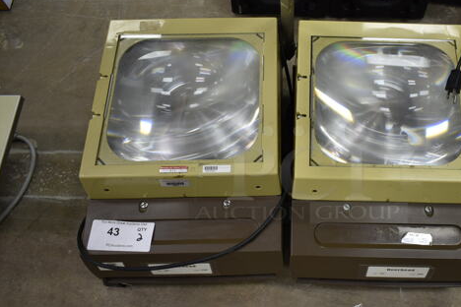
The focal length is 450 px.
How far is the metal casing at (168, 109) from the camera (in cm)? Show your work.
Opposite edges: (91, 109), (280, 109)
True size ≈ 35.8 cm
Size in pixels = 280 - 91 = 189 px
Distance = focal length × true size / size in pixels = 450 × 35.8 / 189 = 85.2 cm
